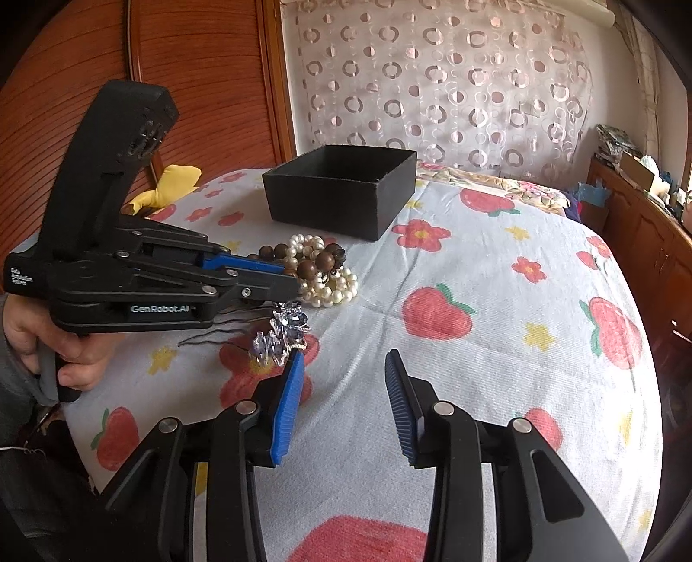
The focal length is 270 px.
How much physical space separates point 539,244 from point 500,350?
0.161 meters

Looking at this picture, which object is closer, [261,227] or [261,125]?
[261,227]

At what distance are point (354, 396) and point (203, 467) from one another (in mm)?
93

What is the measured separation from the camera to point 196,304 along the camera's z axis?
0.342 feet

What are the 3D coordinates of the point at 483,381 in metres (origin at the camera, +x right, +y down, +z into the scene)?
(0.079, 0.051, 0.131)

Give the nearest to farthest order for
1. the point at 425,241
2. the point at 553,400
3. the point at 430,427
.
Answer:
1. the point at 430,427
2. the point at 553,400
3. the point at 425,241

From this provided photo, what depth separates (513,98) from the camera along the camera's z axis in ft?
3.946

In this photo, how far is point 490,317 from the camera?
0.164 metres

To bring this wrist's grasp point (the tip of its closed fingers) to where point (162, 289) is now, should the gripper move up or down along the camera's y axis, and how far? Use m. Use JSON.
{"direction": "up", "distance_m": 0.037}

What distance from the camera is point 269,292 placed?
0.154 metres

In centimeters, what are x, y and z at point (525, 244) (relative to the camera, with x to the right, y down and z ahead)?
(18.4, -4.8, 22.4)

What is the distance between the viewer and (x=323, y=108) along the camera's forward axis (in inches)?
72.59

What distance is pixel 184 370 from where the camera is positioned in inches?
5.88

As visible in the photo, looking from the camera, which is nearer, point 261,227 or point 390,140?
point 261,227

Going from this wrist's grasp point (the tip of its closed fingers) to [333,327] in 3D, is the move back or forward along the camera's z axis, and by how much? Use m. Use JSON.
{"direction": "forward", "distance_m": 0.040}

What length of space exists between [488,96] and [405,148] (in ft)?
2.631

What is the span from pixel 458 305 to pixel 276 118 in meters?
1.413

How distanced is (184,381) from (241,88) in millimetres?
1277

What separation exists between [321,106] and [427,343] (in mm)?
2316

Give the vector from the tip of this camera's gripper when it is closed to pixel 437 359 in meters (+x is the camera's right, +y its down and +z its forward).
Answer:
(0.053, 0.003, 0.017)

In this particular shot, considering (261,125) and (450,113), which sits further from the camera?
(450,113)

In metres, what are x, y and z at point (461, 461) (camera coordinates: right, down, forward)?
(0.030, 0.044, 0.054)

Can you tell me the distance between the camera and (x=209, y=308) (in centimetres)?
10.8

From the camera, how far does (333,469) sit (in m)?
0.105

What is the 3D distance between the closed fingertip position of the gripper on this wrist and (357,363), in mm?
21

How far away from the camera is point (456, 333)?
6.21 inches

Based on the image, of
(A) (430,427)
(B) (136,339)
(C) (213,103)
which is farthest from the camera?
(C) (213,103)
